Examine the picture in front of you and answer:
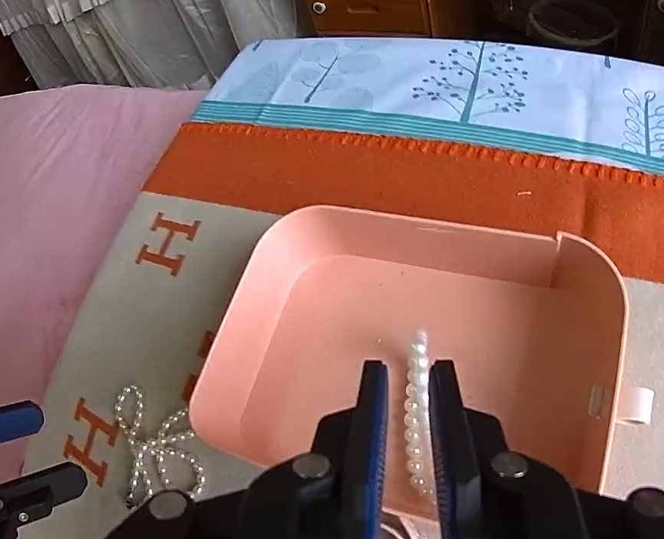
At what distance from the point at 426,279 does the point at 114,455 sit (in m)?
0.219

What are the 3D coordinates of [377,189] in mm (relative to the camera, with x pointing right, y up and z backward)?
(28, 50, -288)

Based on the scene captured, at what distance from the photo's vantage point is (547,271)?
0.209 m

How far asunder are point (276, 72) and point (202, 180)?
0.412ft

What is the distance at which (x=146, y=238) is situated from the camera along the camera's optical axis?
333 millimetres

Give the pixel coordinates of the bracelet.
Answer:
(417, 414)

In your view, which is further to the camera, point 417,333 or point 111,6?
point 111,6

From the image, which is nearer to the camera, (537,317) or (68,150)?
(537,317)

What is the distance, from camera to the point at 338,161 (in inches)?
12.16

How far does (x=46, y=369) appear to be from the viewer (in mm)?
480

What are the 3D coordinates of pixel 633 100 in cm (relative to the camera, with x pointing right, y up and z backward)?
(21.1, 12.2, -26.7)

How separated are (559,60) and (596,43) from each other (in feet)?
2.674

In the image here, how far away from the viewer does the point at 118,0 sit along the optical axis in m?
1.134

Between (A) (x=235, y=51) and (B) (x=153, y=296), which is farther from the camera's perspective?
(A) (x=235, y=51)

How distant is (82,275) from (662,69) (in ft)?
2.120

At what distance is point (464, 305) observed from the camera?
0.233 m

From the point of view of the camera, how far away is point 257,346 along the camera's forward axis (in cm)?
24.5

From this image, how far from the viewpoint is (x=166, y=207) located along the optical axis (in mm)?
342
